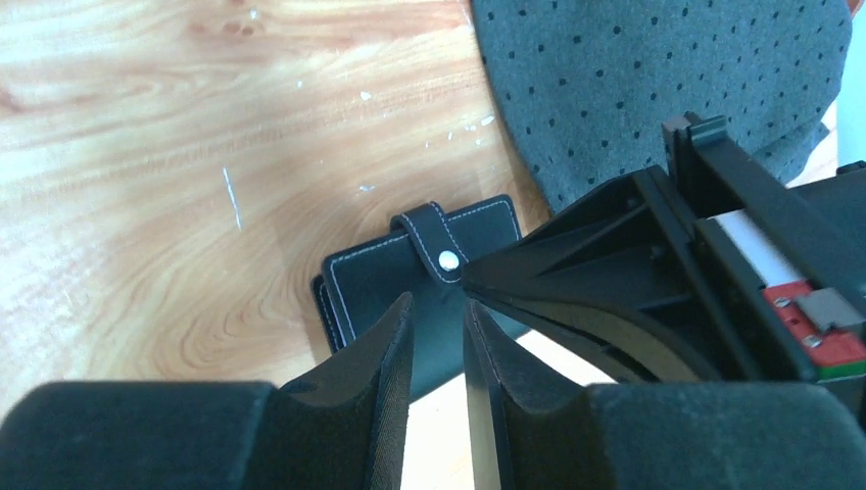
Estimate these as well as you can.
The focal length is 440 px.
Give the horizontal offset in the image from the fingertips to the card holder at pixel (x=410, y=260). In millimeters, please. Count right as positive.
-13
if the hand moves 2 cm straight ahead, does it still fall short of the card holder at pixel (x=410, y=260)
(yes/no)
Yes.
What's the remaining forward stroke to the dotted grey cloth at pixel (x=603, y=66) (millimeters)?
158
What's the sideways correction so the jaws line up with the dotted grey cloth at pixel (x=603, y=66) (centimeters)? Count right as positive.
8.9
